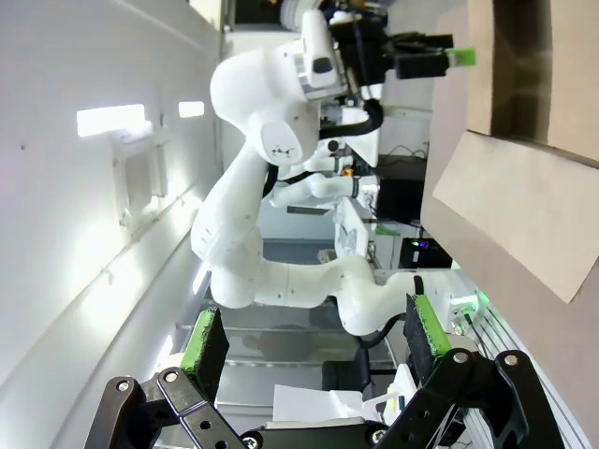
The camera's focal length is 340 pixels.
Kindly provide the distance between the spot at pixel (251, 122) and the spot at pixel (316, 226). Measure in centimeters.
478.5cm

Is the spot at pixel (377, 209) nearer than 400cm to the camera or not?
yes

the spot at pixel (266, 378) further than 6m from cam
no

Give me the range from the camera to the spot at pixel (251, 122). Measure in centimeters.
45.6cm

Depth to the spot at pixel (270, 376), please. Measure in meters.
3.346m

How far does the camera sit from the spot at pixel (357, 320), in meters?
0.772m

